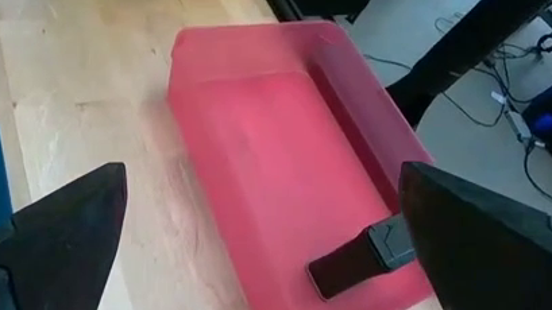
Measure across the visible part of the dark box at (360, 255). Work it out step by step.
Real span ≈ 2.5 cm
Edges: (353, 240), (371, 276)
Span in pixels = √((371 − 353)² + (276 − 240)²) = 40 px
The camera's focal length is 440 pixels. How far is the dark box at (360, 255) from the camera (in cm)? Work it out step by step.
Depth = focal length × real span ÷ span in pixels = 440 × 2.5 ÷ 40 = 27.5 cm
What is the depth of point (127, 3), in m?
0.46
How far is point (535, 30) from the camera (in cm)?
270.7
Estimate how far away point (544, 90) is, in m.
2.12
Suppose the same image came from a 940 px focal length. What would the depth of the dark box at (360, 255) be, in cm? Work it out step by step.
Depth = focal length × real span ÷ span in pixels = 940 × 2.5 ÷ 40 = 58.8 cm
